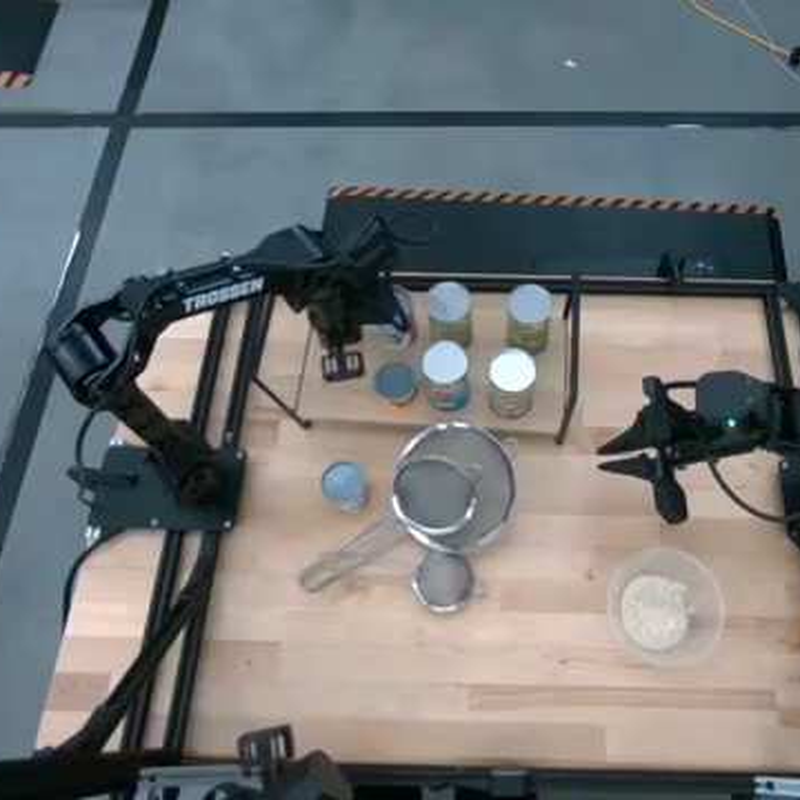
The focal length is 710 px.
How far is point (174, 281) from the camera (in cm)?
71.5
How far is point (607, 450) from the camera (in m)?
0.917
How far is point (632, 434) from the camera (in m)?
0.895
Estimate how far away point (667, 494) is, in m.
0.820
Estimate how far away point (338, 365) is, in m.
0.950
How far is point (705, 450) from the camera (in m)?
0.840
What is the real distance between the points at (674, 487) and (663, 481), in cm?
1.5
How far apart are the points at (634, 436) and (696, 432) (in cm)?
8.5
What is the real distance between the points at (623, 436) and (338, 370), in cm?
38.5
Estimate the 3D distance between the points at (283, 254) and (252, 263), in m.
0.036
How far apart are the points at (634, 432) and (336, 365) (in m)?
0.402
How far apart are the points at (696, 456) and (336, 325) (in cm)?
49.0
